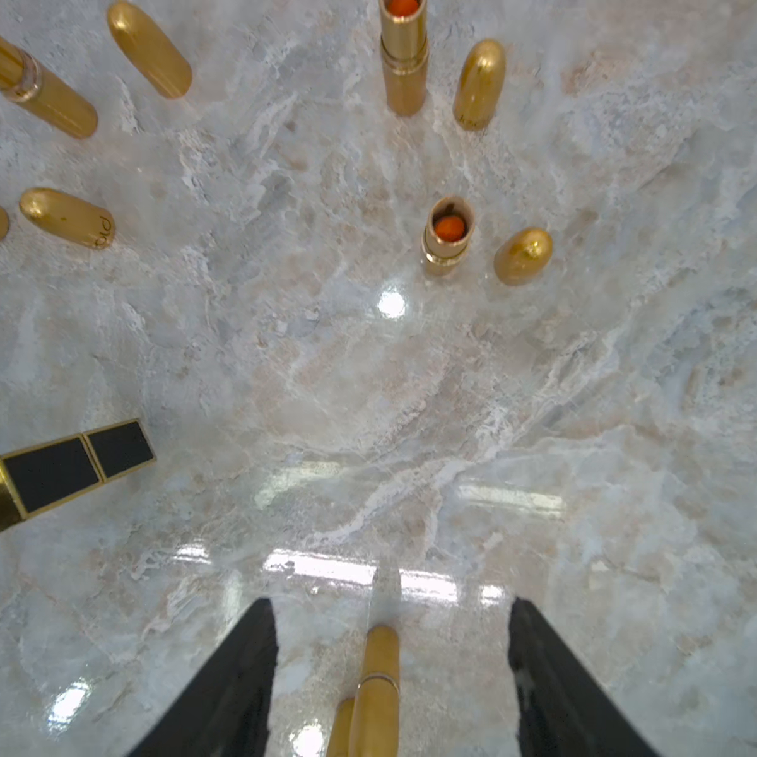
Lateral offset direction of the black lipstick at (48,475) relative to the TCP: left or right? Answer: Left.
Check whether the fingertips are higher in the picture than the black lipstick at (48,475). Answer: No.
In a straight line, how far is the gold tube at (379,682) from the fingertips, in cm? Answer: ~11.3 centimetres.
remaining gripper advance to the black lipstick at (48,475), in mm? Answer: ~62 millimetres.
